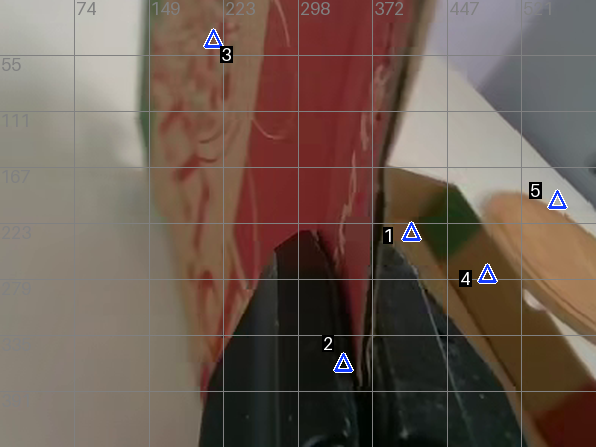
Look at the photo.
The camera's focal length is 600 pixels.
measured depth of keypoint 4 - 38.5 centimeters
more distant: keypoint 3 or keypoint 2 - keypoint 3
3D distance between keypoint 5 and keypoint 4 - 34.9 centimeters
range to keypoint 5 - 68.3 centimeters
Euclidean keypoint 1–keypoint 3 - 28.9 centimeters
